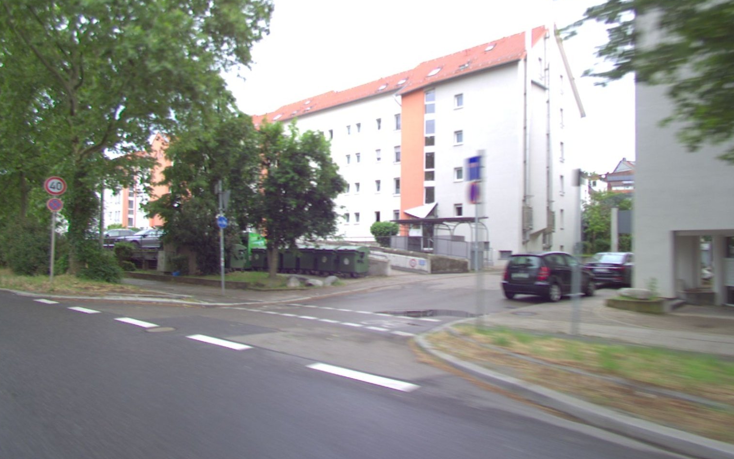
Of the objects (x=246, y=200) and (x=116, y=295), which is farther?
(x=246, y=200)

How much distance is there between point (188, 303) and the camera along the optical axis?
14.0 metres

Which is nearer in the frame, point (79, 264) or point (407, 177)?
point (79, 264)

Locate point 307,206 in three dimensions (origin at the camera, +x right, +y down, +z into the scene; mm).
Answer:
(-2406, -904, 19520)

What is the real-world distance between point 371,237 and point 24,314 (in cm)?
3248

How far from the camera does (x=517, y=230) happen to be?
1276 inches

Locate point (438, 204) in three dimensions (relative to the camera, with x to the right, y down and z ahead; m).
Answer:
(5.48, -1.89, 36.63)

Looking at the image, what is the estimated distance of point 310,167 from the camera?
18786mm

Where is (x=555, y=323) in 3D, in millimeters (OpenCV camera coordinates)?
(4114, 2000, 10464)

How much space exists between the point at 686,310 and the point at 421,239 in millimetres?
19720

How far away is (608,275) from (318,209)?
472 inches

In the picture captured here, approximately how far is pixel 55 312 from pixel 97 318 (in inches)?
80.1

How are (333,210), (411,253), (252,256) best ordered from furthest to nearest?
(411,253)
(252,256)
(333,210)

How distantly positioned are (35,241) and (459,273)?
20.0 meters

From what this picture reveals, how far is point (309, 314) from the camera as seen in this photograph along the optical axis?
12.1 meters

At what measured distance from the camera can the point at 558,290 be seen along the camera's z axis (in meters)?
15.1

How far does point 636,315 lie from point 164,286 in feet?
62.3

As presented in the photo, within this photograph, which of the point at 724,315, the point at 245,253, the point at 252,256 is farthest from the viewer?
the point at 252,256

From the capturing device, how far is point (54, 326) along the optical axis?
918 cm

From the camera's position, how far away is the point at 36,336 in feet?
26.8

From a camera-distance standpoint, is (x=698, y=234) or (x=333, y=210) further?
(x=333, y=210)

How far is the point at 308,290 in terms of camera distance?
18516 millimetres

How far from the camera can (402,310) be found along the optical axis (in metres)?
13.5
